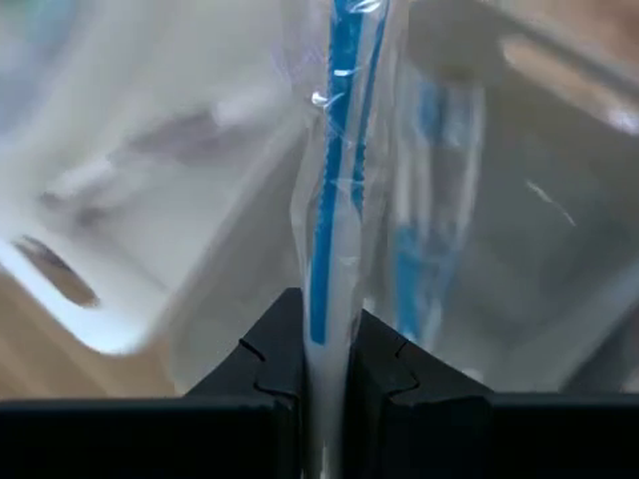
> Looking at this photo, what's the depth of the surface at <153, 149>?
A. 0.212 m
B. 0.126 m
A. 0.212 m
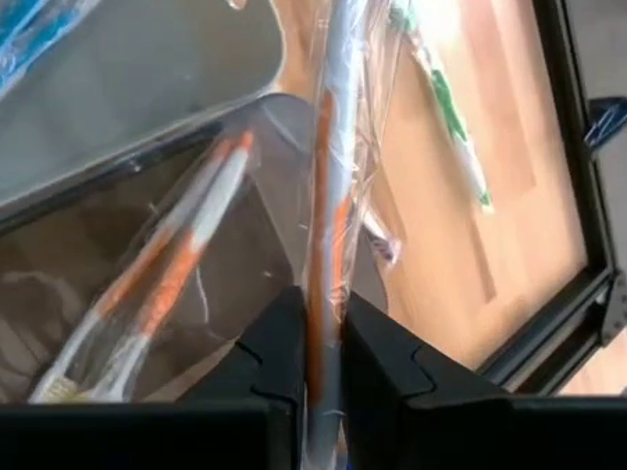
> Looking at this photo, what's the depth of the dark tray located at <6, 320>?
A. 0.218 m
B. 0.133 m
A. 0.218 m
